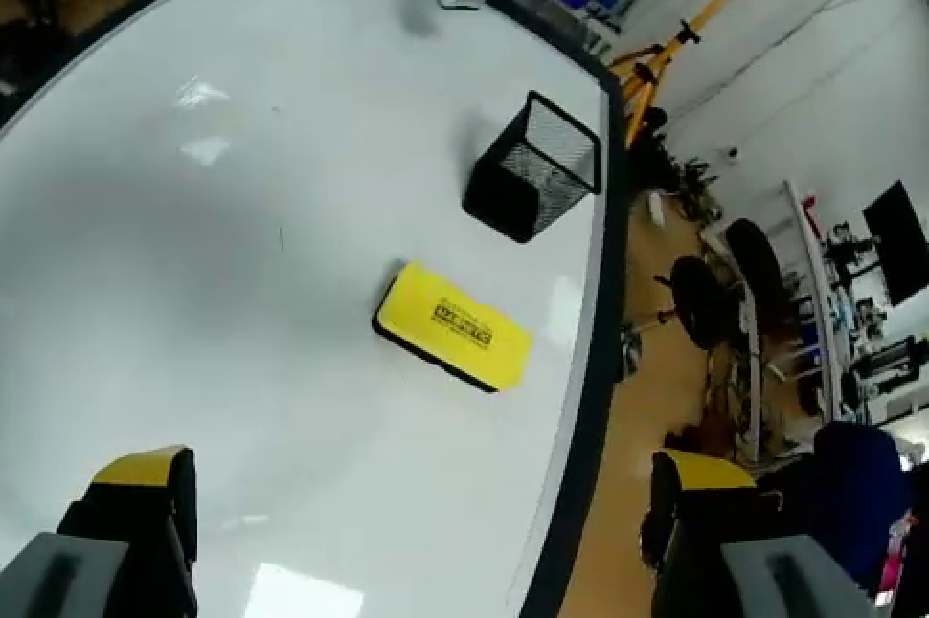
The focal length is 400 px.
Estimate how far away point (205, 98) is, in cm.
28.9
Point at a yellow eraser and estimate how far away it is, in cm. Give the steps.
Location: (462, 335)
Edge pixels: (436, 364), (474, 300)
Span in pixels = √((474 - 436)² + (364 - 300)²) = 74 px
Physical span ≈ 5.3 cm
Depth = focal length × physical span / span in pixels = 400 × 5.3 / 74 = 28.6 cm
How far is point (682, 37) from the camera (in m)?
1.203
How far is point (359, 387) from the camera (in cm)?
25.8
